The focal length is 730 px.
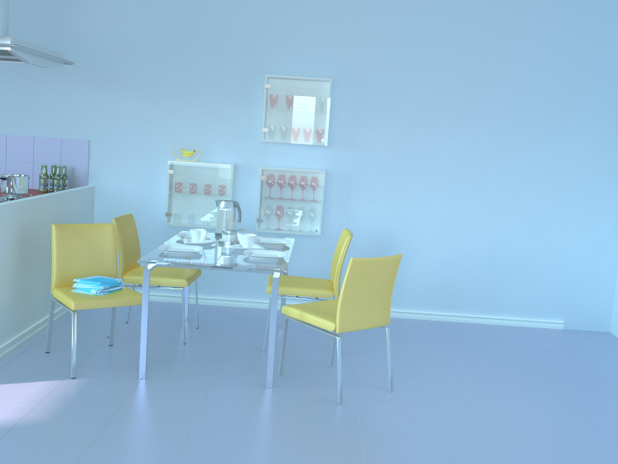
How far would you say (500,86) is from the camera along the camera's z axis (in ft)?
16.6

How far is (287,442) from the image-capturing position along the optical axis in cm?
300

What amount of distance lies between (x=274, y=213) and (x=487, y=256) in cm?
154

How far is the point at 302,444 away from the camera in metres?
2.99

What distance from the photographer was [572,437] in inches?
128

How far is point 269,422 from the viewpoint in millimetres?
3189

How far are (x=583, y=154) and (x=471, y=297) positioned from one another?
1260 mm

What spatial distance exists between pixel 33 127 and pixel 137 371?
7.52 feet

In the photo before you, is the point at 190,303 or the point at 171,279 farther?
the point at 190,303

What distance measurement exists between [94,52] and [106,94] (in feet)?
0.97

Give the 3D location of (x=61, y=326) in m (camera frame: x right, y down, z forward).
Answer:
(-1.51, 0.57, 4.48)

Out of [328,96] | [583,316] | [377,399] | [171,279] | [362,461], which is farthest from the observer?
[583,316]

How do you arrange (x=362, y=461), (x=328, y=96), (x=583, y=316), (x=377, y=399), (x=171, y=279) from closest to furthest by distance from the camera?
(x=362, y=461) → (x=377, y=399) → (x=171, y=279) → (x=328, y=96) → (x=583, y=316)

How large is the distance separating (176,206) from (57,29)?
1.49m

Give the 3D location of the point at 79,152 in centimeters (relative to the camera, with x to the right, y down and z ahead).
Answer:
(-162, -56, 516)

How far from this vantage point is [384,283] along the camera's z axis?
3.59 metres

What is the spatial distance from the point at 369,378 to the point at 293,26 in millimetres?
2514

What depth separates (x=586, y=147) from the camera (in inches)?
201

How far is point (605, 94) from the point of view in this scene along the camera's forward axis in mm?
5068

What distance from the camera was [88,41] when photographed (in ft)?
16.7

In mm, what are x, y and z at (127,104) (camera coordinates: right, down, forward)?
(-1274, -891, 5128)

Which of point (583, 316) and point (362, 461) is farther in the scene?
point (583, 316)

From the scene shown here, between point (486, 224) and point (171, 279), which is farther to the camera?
point (486, 224)
